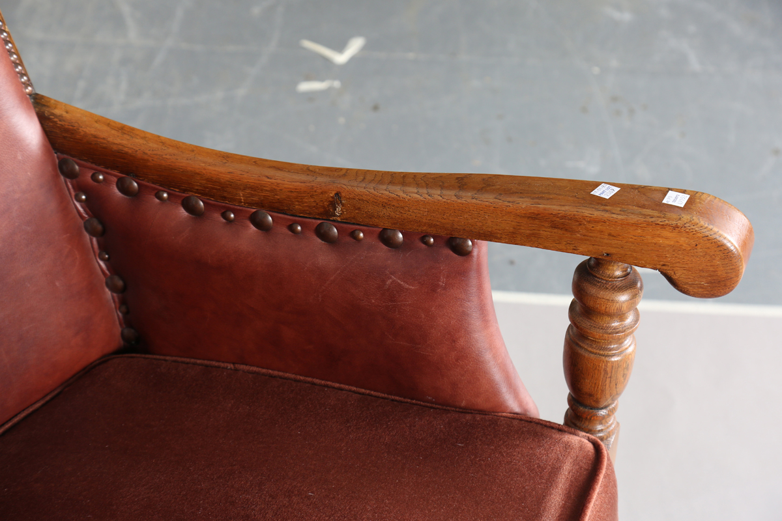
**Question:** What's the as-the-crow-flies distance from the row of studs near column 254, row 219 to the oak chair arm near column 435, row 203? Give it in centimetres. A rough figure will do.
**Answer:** 17 centimetres

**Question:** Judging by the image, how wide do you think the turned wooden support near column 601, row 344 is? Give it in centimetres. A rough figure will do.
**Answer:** 6 centimetres

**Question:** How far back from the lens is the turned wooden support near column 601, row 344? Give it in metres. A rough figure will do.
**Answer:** 0.73 metres

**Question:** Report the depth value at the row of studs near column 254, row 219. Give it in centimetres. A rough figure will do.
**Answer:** 77 centimetres

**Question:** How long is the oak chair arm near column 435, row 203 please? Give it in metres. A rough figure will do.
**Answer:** 0.55 metres

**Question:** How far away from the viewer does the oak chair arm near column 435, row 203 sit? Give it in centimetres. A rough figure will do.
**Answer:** 70 centimetres

